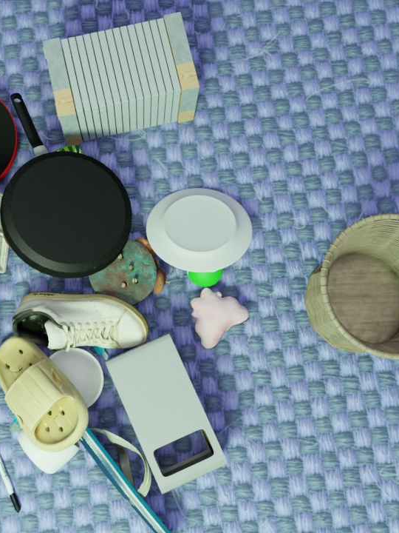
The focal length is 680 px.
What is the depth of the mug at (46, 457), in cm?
115.2
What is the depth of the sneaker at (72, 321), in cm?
115.3
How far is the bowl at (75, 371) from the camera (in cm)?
119.0
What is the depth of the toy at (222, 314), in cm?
120.2
